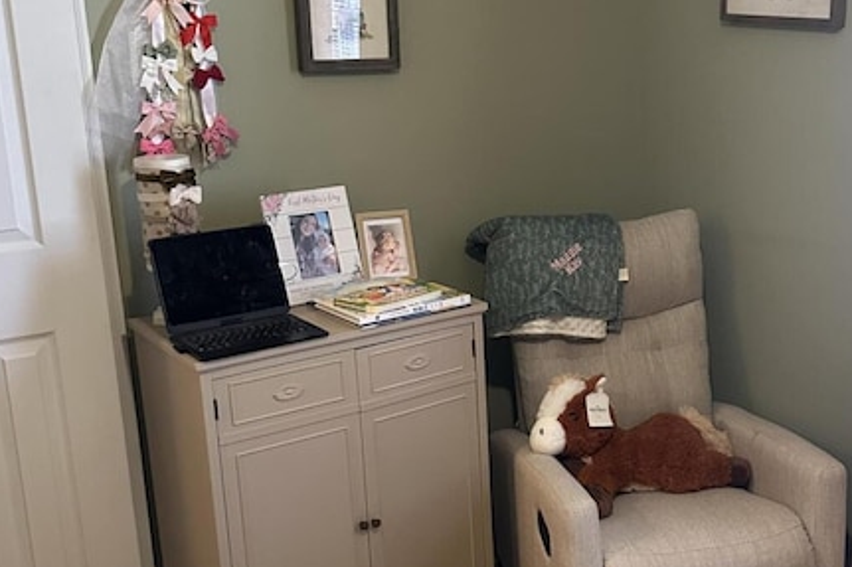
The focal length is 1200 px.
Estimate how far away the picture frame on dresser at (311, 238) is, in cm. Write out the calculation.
Endpoints: (292, 191), (319, 297)
Actual span ≈ 25.5 cm
Span in pixels = √((319 − 292)² + (297 − 191)²) = 109 px
Distance = focal length × actual span ÷ span in pixels = 1200 × 25.5 ÷ 109 = 280.7 cm
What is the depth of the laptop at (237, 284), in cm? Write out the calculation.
Endpoints: (150, 243), (324, 335)
Actual span ≈ 41.5 cm
Span in pixels = √((324 − 150)² + (335 − 243)²) = 197 px
Distance = focal length × actual span ÷ span in pixels = 1200 × 41.5 ÷ 197 = 252.8 cm
